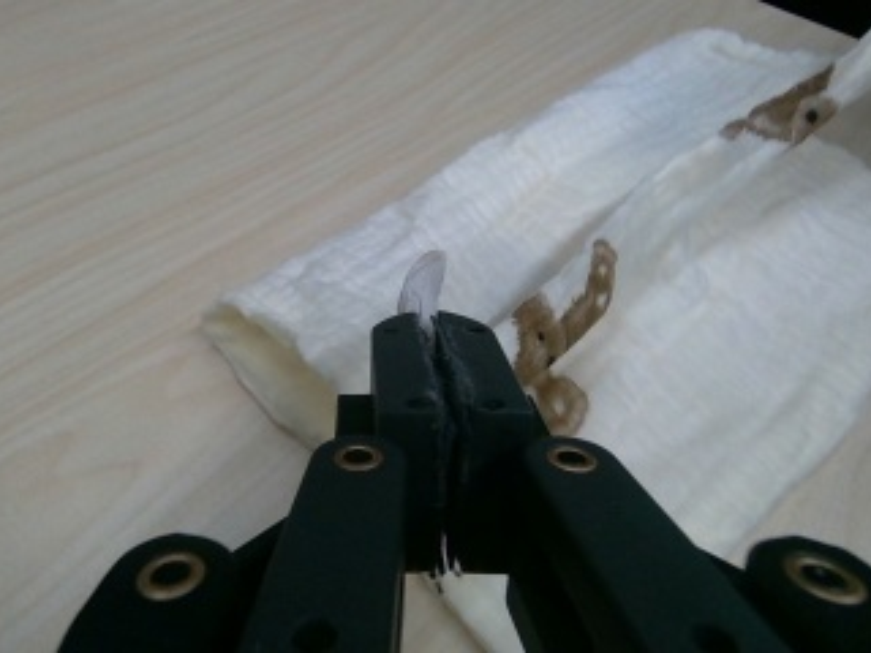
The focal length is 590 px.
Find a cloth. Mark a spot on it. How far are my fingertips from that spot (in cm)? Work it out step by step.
Where the fingertips would meet: at (426, 366), depth ≈ 11.4 cm
Cloth: at (777, 243), depth ≈ 24.1 cm
Ahead = object depth − fingertip depth = 24.1 − 11.4 = 12.7 cm
Right of the fingertips ≈ 15.5 cm
Down from the fingertips ≈ -4.2 cm
Straight-line distance = √(ahead² + right² + down²) = √(12.7² + 15.5² + (-4.2)²) = 20.5 cm
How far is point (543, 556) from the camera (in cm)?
6.9
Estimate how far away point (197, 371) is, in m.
0.188
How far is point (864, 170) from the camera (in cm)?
27.6
